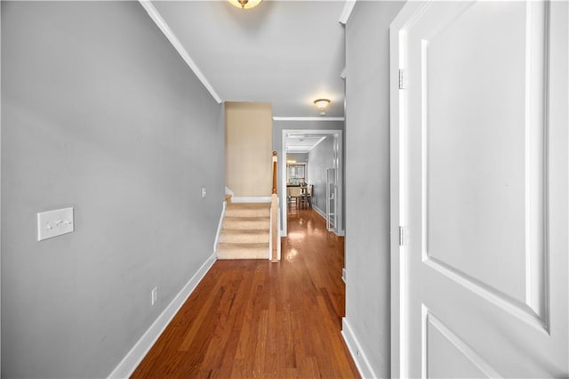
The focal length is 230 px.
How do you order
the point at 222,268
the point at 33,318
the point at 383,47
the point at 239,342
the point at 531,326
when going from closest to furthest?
the point at 531,326 < the point at 33,318 < the point at 383,47 < the point at 239,342 < the point at 222,268

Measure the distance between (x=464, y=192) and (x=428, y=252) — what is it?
289mm

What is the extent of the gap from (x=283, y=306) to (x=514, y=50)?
7.52ft

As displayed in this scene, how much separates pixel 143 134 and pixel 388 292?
6.10 feet

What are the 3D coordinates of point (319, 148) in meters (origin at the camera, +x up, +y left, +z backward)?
(1.49, -1.27, -8.40)

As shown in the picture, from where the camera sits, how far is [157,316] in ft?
6.09

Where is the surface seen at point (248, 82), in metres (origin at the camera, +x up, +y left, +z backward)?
(1.41, 0.47, -3.06)

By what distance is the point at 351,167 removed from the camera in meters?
1.67

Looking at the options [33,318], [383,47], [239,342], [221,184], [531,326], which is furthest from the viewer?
[221,184]

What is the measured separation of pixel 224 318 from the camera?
6.66 ft

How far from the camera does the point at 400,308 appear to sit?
102 centimetres

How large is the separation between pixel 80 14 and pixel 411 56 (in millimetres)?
1574

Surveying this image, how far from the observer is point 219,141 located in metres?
3.75

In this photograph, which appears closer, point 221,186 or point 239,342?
point 239,342

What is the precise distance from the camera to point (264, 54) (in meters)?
2.38

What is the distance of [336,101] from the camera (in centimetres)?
391

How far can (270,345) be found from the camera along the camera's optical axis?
5.59ft

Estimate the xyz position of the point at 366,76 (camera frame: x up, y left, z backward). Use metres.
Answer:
(0.68, -0.50, -1.40)

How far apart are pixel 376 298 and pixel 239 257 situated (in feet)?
8.61

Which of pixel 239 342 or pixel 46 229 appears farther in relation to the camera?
pixel 239 342

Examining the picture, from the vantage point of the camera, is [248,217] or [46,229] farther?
[248,217]

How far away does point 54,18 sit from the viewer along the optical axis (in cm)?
103

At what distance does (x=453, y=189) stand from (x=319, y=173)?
7.74 meters
